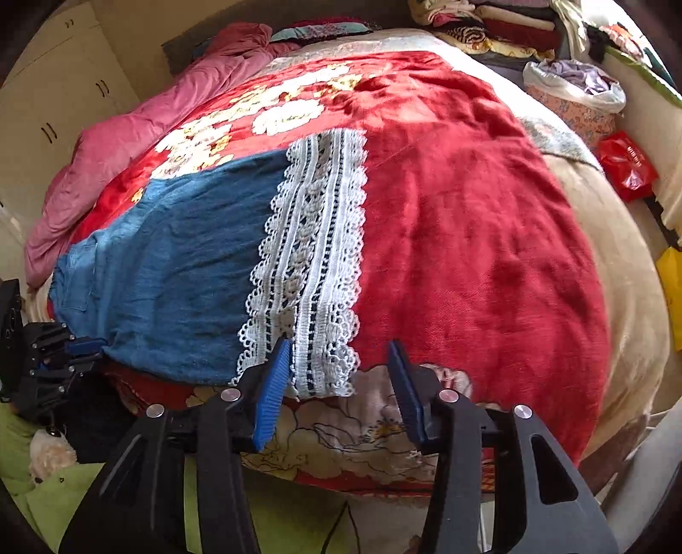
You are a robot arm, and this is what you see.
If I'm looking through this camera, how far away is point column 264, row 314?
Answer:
15 cm.
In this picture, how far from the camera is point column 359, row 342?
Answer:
14 cm.
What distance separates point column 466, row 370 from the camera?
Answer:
12 cm.
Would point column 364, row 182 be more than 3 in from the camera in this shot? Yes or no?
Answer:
Yes.
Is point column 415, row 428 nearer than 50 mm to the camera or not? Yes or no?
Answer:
No.
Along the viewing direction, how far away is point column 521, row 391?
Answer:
10 cm.
